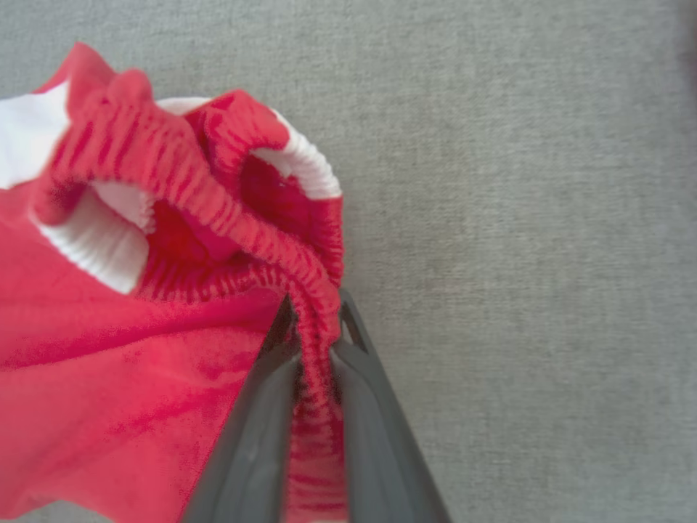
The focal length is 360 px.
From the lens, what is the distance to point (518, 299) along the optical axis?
11.1cm

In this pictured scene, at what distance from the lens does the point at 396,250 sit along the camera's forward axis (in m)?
0.12

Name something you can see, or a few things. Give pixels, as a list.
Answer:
- garment [47,290]

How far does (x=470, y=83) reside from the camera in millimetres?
117

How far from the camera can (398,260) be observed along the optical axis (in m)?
0.12

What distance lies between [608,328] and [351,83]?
11.2cm

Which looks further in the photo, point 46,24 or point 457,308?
point 46,24

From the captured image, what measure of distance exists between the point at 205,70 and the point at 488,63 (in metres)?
0.10

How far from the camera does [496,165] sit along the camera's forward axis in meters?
0.11

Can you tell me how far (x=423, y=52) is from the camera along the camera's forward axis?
120mm

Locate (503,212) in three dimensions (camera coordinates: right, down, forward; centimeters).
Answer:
(4.8, -1.5, 11.3)

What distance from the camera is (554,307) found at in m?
0.11

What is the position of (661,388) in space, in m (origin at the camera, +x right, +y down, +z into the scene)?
(0.092, 0.038, 0.107)

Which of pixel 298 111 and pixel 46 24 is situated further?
pixel 46 24

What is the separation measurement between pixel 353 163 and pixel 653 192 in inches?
3.59

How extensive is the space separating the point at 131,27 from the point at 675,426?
9.25 inches

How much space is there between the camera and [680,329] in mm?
107
